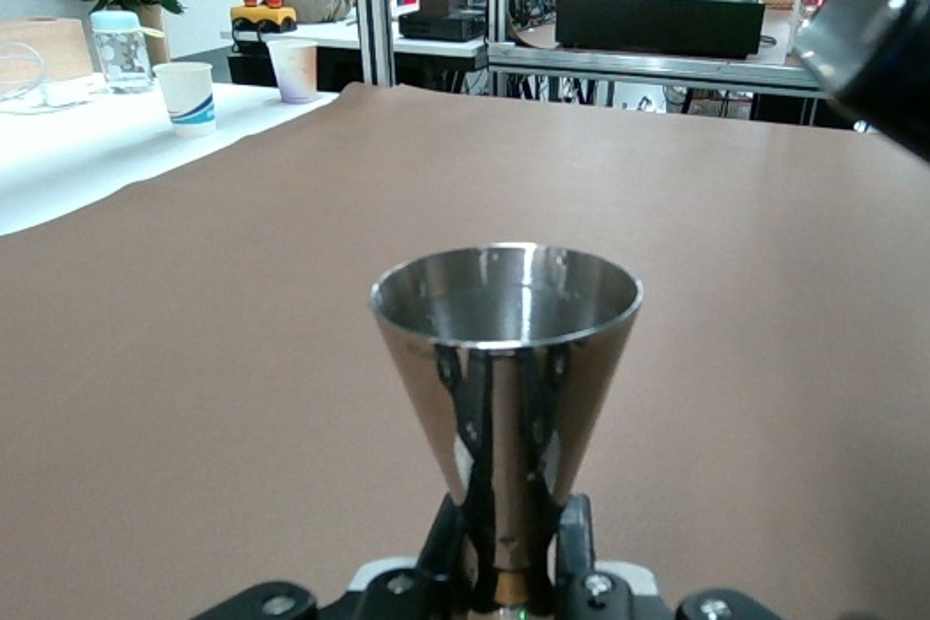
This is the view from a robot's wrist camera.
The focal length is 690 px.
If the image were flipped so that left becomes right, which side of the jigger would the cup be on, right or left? right
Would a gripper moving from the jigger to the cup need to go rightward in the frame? no
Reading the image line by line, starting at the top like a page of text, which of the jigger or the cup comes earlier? the cup
